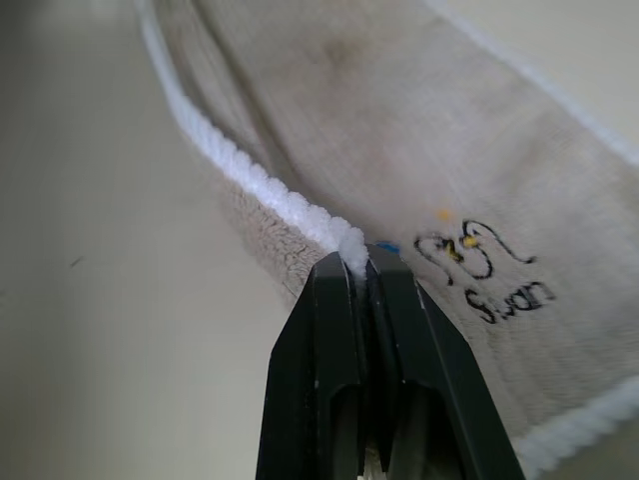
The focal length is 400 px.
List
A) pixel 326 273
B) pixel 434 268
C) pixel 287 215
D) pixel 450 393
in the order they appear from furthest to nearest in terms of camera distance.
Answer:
pixel 434 268, pixel 287 215, pixel 326 273, pixel 450 393

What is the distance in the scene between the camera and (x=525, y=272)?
142mm

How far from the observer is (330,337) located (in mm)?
63

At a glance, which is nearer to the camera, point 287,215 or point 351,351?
point 351,351

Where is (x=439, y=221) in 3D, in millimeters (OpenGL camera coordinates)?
(49, 7, -156)

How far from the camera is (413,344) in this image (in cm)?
6.1

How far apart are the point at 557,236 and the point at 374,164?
7.7 cm

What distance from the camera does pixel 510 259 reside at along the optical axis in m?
0.145

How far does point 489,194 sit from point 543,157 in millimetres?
37

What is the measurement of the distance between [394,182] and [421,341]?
11.3 cm

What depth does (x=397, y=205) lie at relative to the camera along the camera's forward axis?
0.160m

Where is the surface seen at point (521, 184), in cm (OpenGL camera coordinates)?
(8.7, 2.3, -16.5)

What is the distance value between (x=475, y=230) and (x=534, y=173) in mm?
43

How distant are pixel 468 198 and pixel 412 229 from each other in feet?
0.096

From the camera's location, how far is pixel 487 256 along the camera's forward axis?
0.147m

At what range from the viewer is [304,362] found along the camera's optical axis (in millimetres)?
62

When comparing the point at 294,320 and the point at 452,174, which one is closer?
the point at 294,320

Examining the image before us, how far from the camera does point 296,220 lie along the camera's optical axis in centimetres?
10.4

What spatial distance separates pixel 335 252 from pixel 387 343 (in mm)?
29

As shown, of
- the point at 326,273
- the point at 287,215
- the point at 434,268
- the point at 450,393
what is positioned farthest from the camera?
the point at 434,268

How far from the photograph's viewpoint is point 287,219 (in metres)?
0.107

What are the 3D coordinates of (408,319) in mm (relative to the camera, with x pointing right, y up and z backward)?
(15, -13, -65)

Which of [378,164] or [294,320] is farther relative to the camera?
[378,164]
